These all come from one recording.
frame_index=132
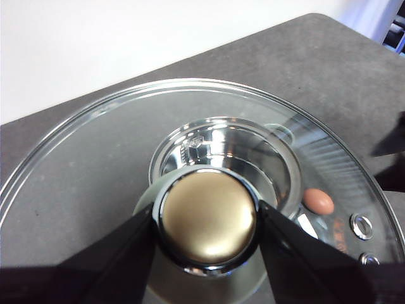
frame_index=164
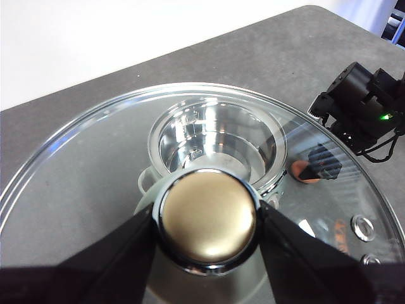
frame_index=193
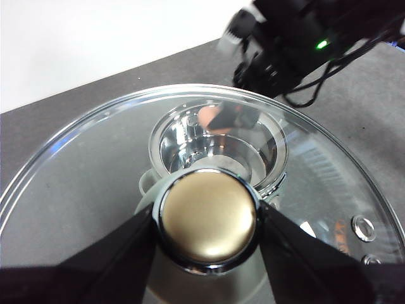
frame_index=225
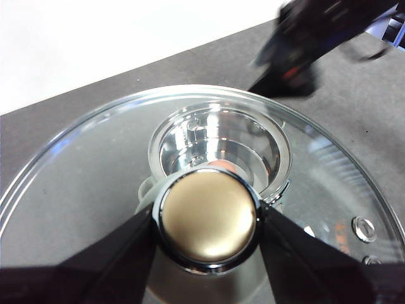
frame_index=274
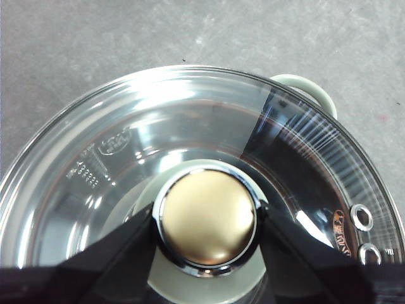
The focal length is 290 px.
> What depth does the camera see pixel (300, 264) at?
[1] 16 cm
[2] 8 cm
2
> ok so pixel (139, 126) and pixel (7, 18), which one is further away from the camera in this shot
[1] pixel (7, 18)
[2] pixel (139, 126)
1
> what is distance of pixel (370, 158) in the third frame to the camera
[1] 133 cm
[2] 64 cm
2
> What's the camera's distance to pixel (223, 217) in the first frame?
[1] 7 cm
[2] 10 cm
2
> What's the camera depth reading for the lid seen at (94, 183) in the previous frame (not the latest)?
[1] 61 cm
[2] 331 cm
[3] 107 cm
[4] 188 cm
1
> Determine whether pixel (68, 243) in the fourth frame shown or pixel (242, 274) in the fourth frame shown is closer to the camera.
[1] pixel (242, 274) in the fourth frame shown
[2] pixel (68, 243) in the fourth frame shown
1
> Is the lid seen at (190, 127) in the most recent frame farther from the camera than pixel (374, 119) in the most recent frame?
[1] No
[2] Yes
1
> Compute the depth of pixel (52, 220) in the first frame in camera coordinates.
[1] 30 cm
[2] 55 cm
2
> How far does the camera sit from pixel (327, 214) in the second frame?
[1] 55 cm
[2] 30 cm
1
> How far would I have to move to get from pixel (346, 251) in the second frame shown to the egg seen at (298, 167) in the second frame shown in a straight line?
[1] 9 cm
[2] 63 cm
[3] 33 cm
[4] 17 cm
4
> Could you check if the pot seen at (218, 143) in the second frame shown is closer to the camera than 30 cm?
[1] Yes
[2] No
2
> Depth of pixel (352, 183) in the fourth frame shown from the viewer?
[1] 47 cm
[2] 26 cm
2
